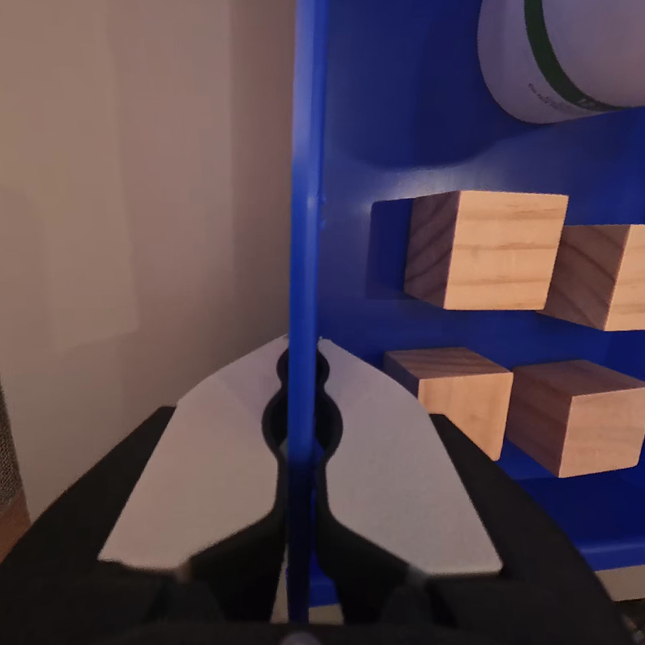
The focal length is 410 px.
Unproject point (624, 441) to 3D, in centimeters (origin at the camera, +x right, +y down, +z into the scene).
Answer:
(12.7, 5.3, 17.4)

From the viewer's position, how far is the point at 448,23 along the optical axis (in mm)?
167

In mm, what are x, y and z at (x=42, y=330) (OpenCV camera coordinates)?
(-111, 5, 160)

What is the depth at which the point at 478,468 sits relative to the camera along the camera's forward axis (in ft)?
0.26

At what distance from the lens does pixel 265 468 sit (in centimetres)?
7.6

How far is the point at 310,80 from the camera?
77mm

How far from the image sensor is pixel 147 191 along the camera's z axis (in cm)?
15.9

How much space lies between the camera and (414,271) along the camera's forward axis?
16.9 cm

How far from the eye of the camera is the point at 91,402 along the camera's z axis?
0.553 ft

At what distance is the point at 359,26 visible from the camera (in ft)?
0.53

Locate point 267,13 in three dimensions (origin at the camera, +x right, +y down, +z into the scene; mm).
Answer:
(-19, -102, 156)

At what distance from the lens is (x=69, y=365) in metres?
0.16
